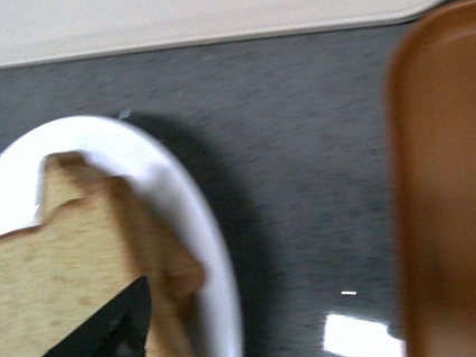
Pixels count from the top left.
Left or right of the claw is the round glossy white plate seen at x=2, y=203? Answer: left
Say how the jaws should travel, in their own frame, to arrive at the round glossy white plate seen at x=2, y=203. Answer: left: 175 mm, down: 78 mm, forward: 159 mm
